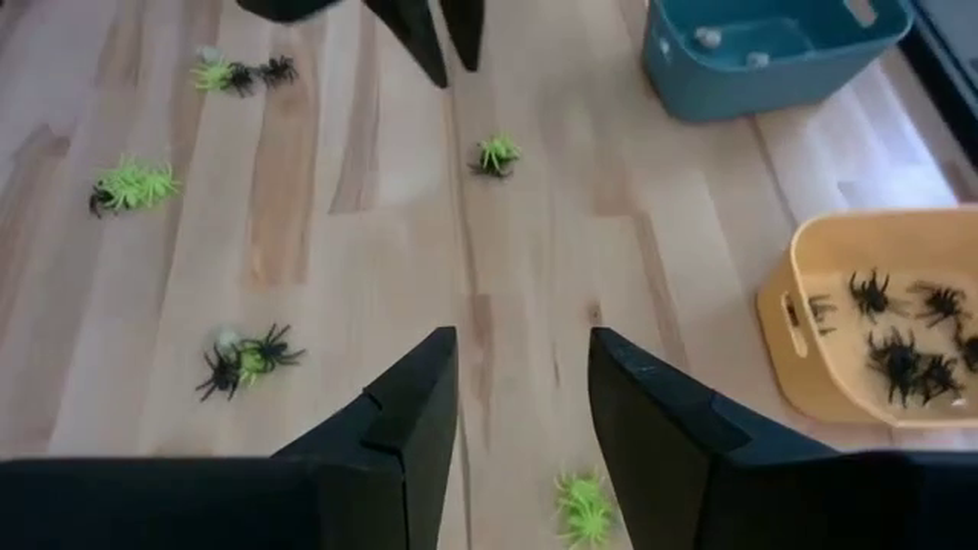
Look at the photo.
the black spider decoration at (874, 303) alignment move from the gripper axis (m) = right 0.22, down 0.06
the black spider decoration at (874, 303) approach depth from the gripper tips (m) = 0.17
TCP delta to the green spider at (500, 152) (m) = left 0.00, up 0.01, forward 0.25
